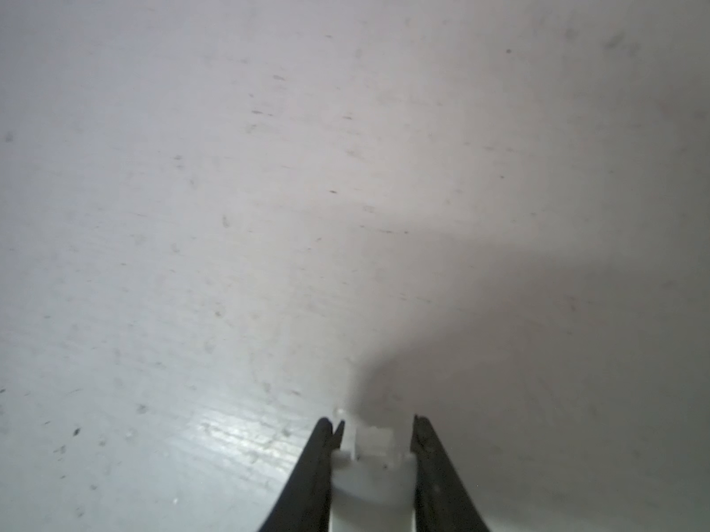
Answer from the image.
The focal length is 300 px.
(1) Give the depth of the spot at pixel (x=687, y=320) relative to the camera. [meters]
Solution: Roughly 0.087 meters from the viewpoint.
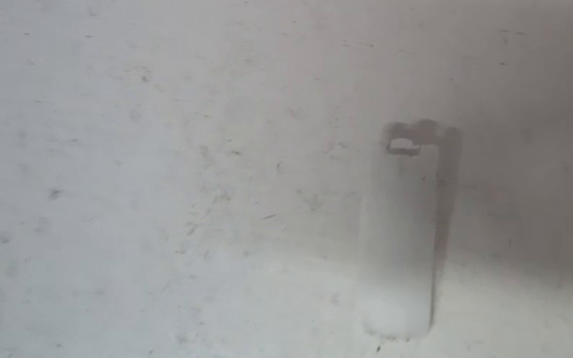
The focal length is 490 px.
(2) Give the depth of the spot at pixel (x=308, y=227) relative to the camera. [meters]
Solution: Roughly 0.177 meters from the viewpoint.
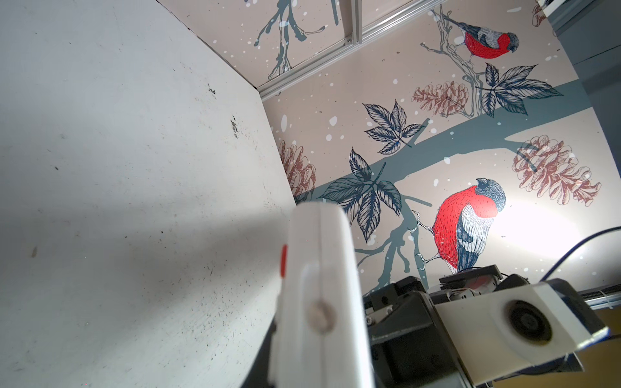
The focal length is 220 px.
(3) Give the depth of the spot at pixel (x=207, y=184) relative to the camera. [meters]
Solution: Roughly 0.392 meters from the viewpoint.
